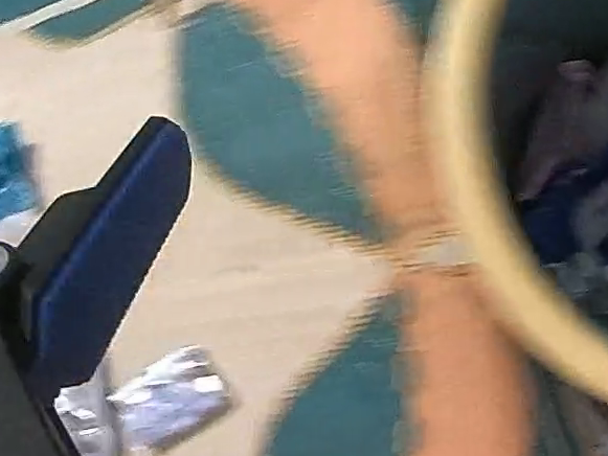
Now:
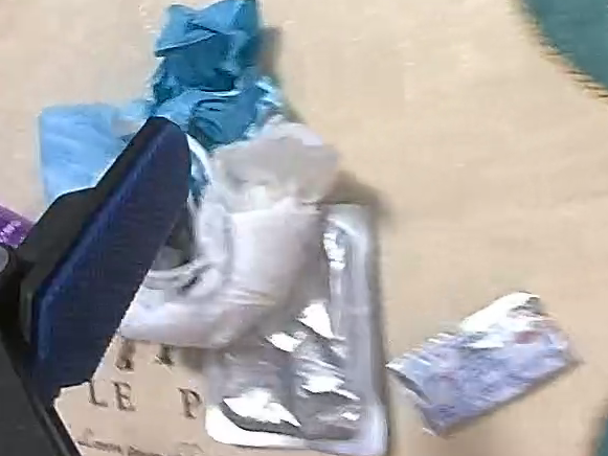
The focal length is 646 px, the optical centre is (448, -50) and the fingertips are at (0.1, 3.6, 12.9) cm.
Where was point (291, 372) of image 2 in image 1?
[55, 400]
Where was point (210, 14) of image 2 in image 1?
out of view
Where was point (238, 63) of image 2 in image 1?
[6, 170]
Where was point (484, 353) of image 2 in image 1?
[166, 389]
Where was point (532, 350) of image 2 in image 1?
[199, 389]
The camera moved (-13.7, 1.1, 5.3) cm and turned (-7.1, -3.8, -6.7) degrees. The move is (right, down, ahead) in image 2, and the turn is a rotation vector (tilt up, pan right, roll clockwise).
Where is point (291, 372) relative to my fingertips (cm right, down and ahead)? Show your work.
Match in image 1: (55, 400)
Lens distortion: too large to triangulate
Depth by eye ≈ 18.7 cm
Right of the camera ≈ -5.5 cm
Down from the camera ≈ 14.9 cm
From the fingertips = (right, down, depth) - fingertips = (-5.5, 14.9, 18.7) - (0.1, 3.6, 12.9) = (-5.6, 11.3, 5.8) cm
Between the fingers? no
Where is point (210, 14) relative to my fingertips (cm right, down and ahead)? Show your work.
Match in image 1: out of view, so can't triangulate
Depth by eye ≈ 22.6 cm
Right of the camera ≈ -8.7 cm
Down from the camera ≈ 2.3 cm
From the fingertips = (right, down, depth) - fingertips = (-8.7, 2.3, 22.6) - (0.1, 3.6, 12.9) = (-8.8, -1.3, 9.7) cm
Between the fingers? no
